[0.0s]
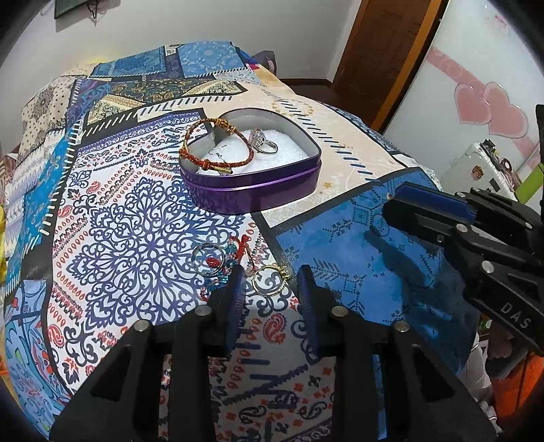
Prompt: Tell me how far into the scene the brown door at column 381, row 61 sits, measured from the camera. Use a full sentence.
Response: The brown door at column 381, row 61 appears at a camera distance of 47.4 in.

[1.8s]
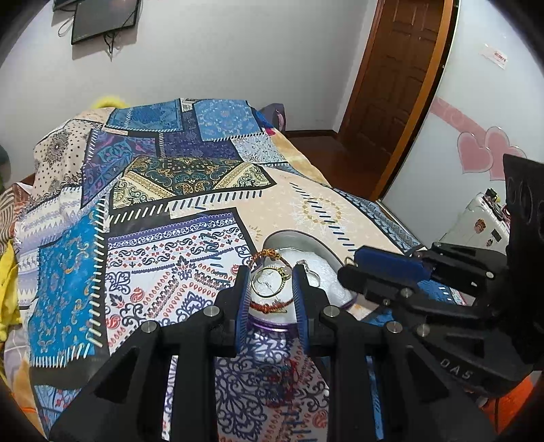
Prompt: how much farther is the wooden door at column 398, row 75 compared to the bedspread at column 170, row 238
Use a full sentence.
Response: From the camera, the wooden door at column 398, row 75 is more distant than the bedspread at column 170, row 238 by 39.1 in.

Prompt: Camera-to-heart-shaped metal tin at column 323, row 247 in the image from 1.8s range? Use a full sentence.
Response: The image puts the heart-shaped metal tin at column 323, row 247 in the image from 1.8s at a depth of 7.7 in.

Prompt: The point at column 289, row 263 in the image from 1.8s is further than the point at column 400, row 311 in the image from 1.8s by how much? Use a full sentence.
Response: The point at column 289, row 263 in the image from 1.8s is more remote from the camera than the point at column 400, row 311 in the image from 1.8s by 4.4 in.

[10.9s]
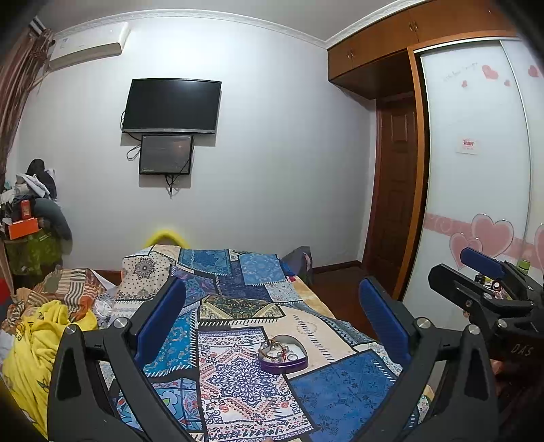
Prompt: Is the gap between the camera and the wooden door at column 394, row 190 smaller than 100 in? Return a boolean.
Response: true

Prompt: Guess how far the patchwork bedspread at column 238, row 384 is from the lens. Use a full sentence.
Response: Along the camera's viewing axis, the patchwork bedspread at column 238, row 384 is 11.9 in out.

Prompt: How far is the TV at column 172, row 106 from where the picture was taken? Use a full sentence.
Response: By my estimate, the TV at column 172, row 106 is 48.8 in from the camera.

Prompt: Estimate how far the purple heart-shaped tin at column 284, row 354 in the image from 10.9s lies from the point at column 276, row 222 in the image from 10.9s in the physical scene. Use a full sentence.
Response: The distance separating the point at column 276, row 222 in the image from 10.9s and the purple heart-shaped tin at column 284, row 354 in the image from 10.9s is roughly 59.1 in.

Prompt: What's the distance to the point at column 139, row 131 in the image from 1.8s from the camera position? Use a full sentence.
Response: The depth of the point at column 139, row 131 in the image from 1.8s is 19.1 in.

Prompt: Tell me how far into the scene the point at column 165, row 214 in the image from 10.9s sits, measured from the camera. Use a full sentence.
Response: The point at column 165, row 214 in the image from 10.9s appears at a camera distance of 57.3 in.

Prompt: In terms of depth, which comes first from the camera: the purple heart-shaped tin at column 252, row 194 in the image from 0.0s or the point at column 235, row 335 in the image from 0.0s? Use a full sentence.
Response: Comparing how far the purple heart-shaped tin at column 252, row 194 in the image from 0.0s and the point at column 235, row 335 in the image from 0.0s are from the camera, the nearer is the point at column 235, row 335 in the image from 0.0s.

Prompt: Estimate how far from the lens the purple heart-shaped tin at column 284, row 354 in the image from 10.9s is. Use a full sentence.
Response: The range from the camera to the purple heart-shaped tin at column 284, row 354 in the image from 10.9s is 14.6 in.

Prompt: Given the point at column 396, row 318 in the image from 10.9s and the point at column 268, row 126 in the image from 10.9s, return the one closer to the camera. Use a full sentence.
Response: Out of the point at column 396, row 318 in the image from 10.9s and the point at column 268, row 126 in the image from 10.9s, closest to the camera is the point at column 396, row 318 in the image from 10.9s.

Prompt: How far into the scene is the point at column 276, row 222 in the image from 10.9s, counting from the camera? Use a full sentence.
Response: The distance from the camera to the point at column 276, row 222 in the image from 10.9s is 72.8 in.

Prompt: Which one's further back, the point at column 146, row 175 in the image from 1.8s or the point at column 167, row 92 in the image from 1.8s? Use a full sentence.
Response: As for the point at column 146, row 175 in the image from 1.8s and the point at column 167, row 92 in the image from 1.8s, the farther away is the point at column 167, row 92 in the image from 1.8s.

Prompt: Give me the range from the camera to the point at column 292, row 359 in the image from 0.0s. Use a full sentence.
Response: The image puts the point at column 292, row 359 in the image from 0.0s at a depth of 3.7 in.

